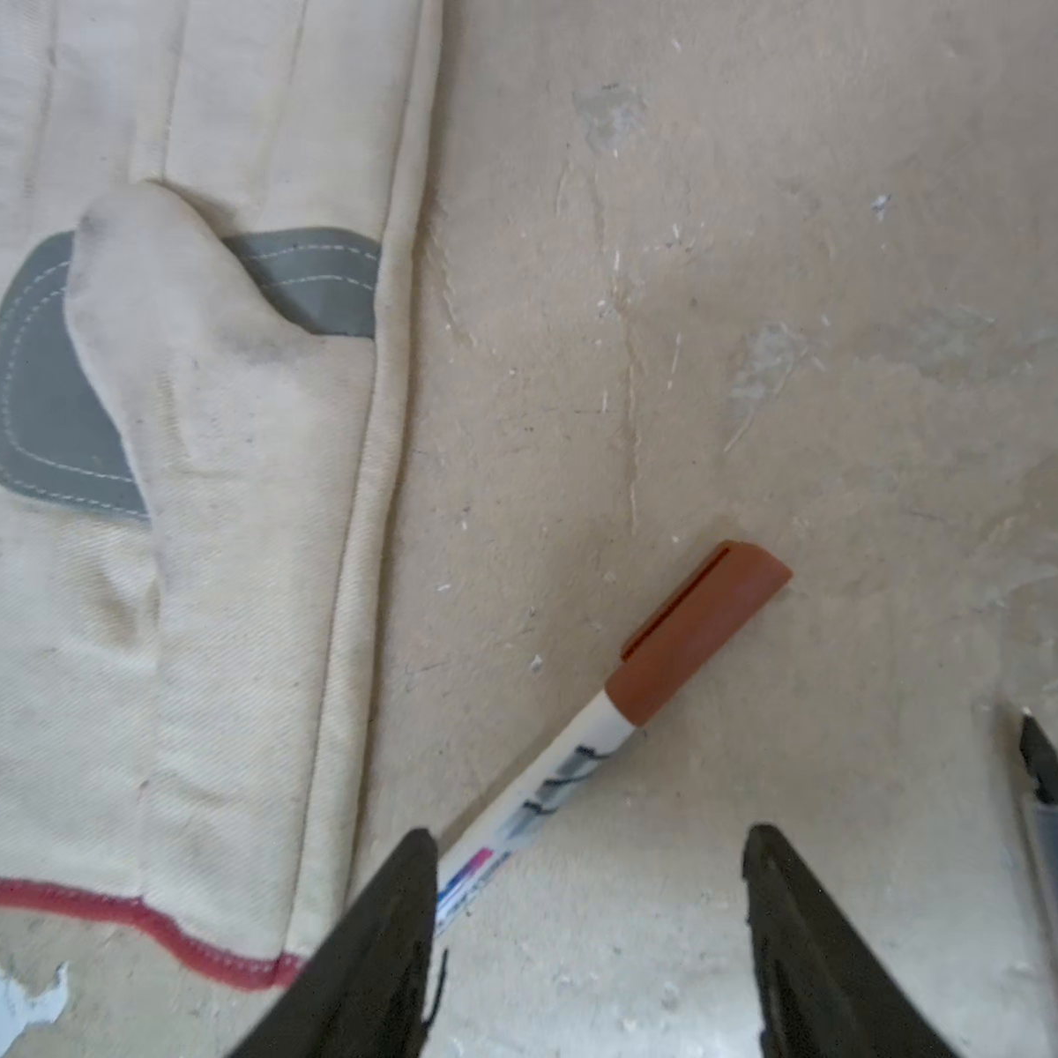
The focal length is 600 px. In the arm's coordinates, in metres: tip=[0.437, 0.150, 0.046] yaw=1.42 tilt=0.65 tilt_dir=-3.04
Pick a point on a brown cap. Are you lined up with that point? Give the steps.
Brown cap: pixel (704, 624)
Spot straight below the gripper: (608, 808)
Gap right in the image ≈ 0.021 m
Gap up in the image ≈ 0.035 m
Image right, in the arm's axes = (cos(yaw), sin(yaw)) = (cos(1.42), sin(1.42)) = (0.150, 0.989)
Image up, in the arm's axes = (-sin(yaw), cos(yaw)) = (-0.989, 0.150)
Move = gap right × image right + gap up × image up = 0.021 × (0.150, 0.989) + 0.035 × (-0.989, 0.150) = (-0.031, 0.026) m
Goal = tip + move = (0.437, 0.150) + (-0.031, 0.026) = (0.406, 0.176) m
Distance to move = √((-0.031)² + 0.026²) = 0.040 m
Lined up (within 0.02 m)? 0.040 ≥ 0.02, so no
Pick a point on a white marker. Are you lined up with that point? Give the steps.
White marker: pixel (547, 787)
Spot straight below the gripper: (608, 808)
Gap right in the image ≈ -0.010 m
Gap up in the image ≈ 0.006 m
Image right, in the arm's axes = (cos(yaw), sin(yaw)) = (cos(1.42), sin(1.42)) = (0.150, 0.989)
Image up, in the arm's axes = (-sin(yaw), cos(yaw)) = (-0.989, 0.150)
Move = gap right × image right + gap up × image up = -0.010 × (0.150, 0.989) + 0.006 × (-0.989, 0.150) = (-0.007, -0.009) m
Goal = tip + move = (0.437, 0.150) + (-0.007, -0.009) = (0.430, 0.141) m
Distance to move = √((-0.007)² + (-0.009)²) = 0.011 m
Lined up (within 0.02 m)? 0.011 < 0.02, so yes
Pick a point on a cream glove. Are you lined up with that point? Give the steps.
Cream glove: pixel (155, 551)
Spot straight below the gripper: (608, 808)
Gap right in the image ≈ -0.099 m
Gap up in the image ≈ 0.051 m
Image right, in the arm's axes = (cos(yaw), sin(yaw)) = (cos(1.42), sin(1.42)) = (0.150, 0.989)
Image up, in the arm's axes = (-sin(yaw), cos(yaw)) = (-0.989, 0.150)
Move = gap right × image right + gap up × image up = -0.099 × (0.150, 0.989) + 0.051 × (-0.989, 0.150) = (-0.065, -0.090) m
Goal = tip + move = (0.437, 0.150) + (-0.065, -0.090) = (0.372, 0.060) m
Distance to move = √((-0.065)² + (-0.090)²) = 0.111 m
Lined up (within 0.02 m)? 0.111 ≥ 0.02, so no
